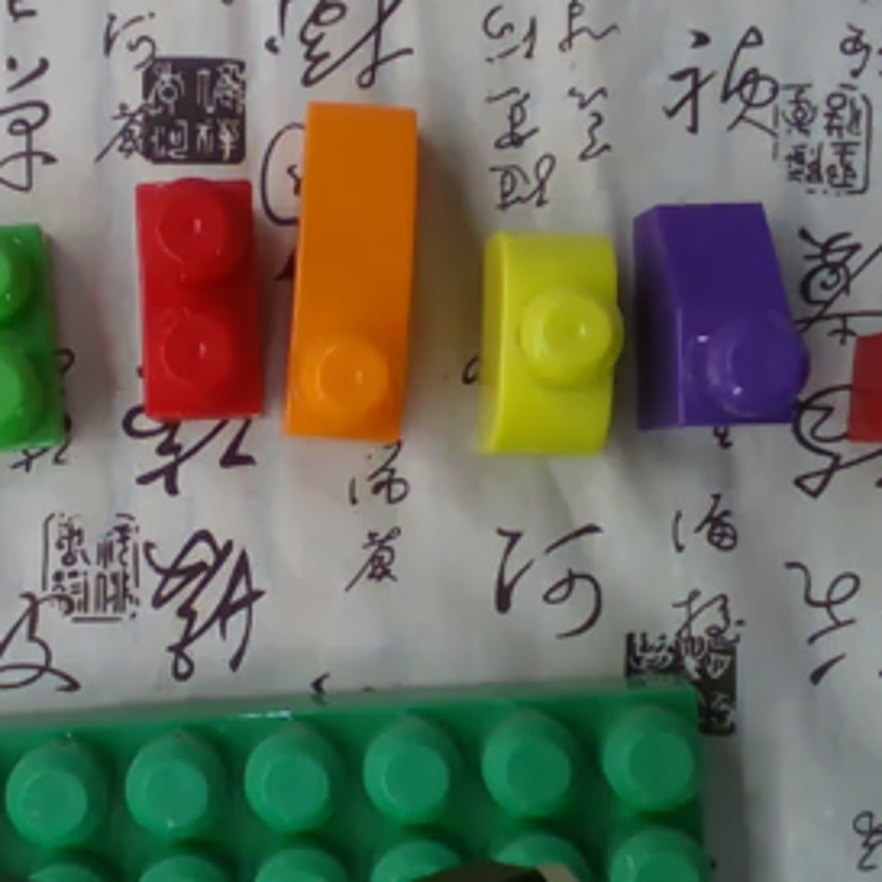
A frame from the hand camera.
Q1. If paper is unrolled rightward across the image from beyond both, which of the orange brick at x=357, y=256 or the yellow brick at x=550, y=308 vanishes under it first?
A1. The orange brick.

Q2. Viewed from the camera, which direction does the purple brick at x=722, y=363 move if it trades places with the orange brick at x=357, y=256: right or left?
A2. Left.

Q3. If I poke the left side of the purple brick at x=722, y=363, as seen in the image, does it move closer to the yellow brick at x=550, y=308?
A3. No.

